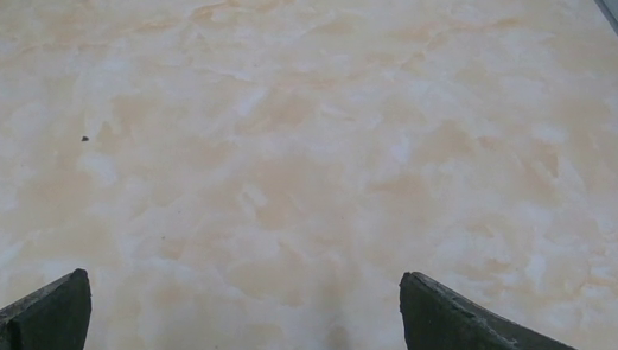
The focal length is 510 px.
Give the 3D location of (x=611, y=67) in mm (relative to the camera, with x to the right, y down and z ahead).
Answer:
(169, -60, 309)

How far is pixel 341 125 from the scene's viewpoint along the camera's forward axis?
0.900ft

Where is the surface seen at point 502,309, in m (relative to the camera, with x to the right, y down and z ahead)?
(0.080, 0.056, 0.219)

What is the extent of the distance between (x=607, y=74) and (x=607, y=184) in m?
0.079

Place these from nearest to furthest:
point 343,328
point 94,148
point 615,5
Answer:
point 343,328 → point 94,148 → point 615,5

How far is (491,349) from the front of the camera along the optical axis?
9.4 cm

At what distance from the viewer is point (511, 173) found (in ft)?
0.855

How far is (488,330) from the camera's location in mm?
102

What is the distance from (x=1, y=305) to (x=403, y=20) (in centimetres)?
26.9

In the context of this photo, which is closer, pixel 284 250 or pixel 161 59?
pixel 284 250

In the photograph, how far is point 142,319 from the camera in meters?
0.207

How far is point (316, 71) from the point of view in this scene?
297 mm

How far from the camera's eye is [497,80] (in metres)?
0.299

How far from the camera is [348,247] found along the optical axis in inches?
9.14

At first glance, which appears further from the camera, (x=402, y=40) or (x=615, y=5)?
(x=615, y=5)

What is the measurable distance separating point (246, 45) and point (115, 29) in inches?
3.26

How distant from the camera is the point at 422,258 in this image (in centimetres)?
23.1

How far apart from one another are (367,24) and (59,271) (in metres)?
0.224

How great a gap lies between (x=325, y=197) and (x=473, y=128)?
0.293 feet

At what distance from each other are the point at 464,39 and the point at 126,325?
246mm

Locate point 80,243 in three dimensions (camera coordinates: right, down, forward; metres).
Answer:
(-0.105, 0.031, 0.225)

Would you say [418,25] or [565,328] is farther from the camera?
[418,25]

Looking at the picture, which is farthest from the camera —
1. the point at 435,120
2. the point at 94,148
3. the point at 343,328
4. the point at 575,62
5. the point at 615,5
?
the point at 615,5
